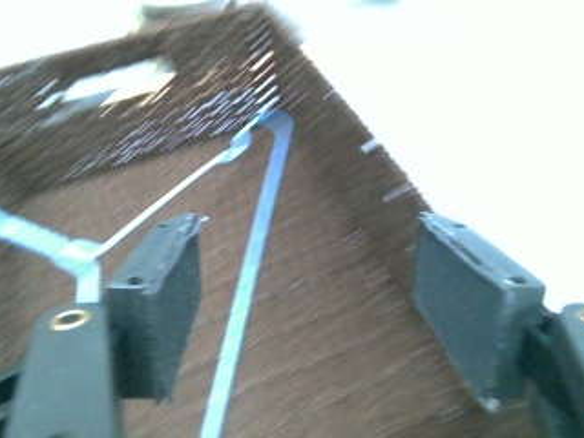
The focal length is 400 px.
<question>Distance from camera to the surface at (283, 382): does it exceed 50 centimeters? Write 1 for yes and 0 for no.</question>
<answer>0</answer>
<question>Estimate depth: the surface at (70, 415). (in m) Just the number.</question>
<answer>0.05</answer>
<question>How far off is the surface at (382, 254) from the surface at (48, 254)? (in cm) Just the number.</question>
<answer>26</answer>
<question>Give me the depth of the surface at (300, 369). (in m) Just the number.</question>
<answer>0.25</answer>
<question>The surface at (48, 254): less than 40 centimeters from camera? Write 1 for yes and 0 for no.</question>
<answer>1</answer>
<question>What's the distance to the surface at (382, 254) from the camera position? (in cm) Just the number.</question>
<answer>28</answer>
